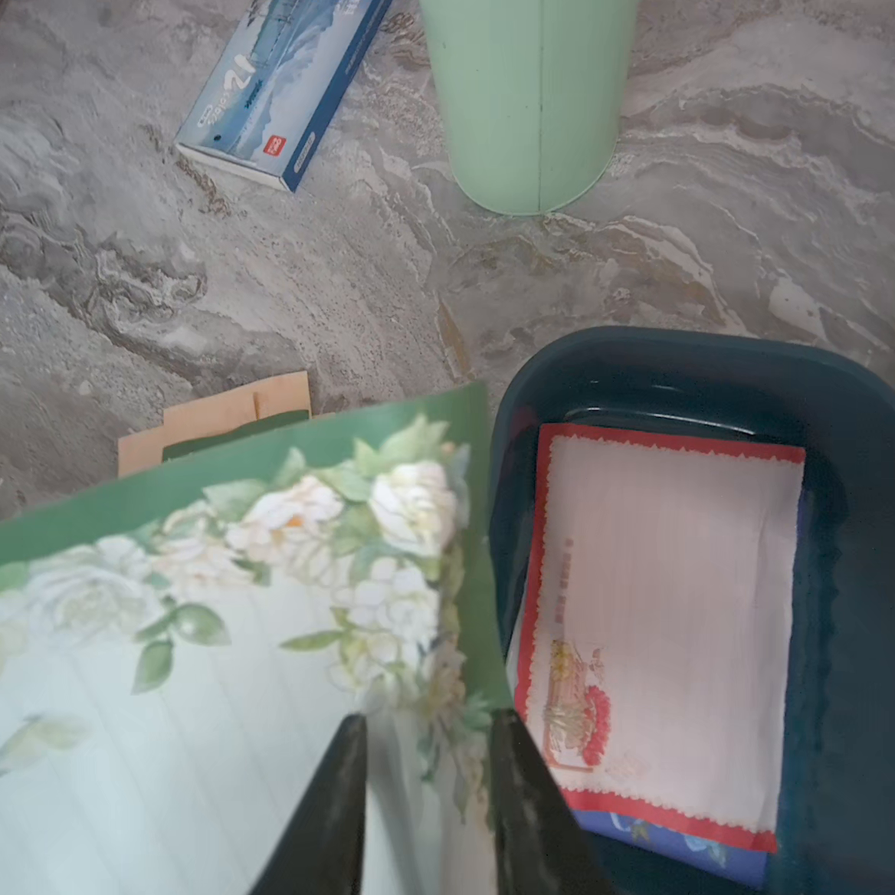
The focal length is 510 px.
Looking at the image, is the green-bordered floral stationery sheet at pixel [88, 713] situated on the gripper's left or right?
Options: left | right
left
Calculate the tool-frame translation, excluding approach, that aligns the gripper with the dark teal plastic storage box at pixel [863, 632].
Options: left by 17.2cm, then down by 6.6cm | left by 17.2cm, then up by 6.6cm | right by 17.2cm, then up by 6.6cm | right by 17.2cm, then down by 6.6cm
right by 17.2cm, then down by 6.6cm
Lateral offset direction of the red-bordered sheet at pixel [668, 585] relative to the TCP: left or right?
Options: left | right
right
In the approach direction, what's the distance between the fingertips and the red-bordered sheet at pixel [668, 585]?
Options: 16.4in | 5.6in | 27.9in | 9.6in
5.6in
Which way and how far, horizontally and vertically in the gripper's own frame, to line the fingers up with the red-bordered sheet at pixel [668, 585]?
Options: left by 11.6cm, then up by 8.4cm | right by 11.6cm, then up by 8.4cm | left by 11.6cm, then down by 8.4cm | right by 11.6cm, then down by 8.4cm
right by 11.6cm, then down by 8.4cm
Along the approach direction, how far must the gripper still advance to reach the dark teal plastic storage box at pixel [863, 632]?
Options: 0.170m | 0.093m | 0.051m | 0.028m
0.093m
